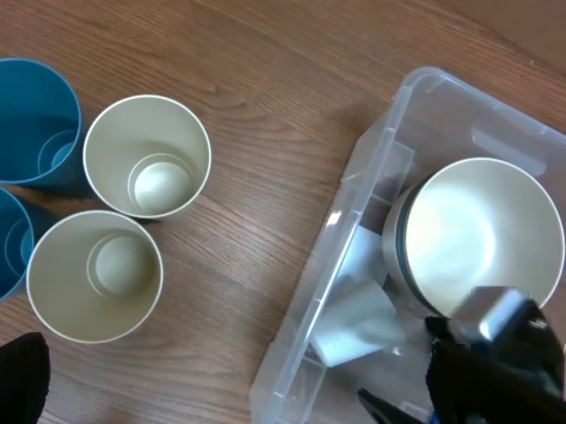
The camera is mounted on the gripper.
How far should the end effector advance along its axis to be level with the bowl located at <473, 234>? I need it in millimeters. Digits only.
325
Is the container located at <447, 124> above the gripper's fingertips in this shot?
yes
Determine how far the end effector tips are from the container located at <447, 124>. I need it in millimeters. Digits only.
401
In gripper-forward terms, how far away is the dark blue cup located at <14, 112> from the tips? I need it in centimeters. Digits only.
26.5
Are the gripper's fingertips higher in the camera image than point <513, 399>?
yes
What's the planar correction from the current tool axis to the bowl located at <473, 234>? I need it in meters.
0.270 to the right; 0.146 down
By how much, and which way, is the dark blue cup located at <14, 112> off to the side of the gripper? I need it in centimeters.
19.6 to the left
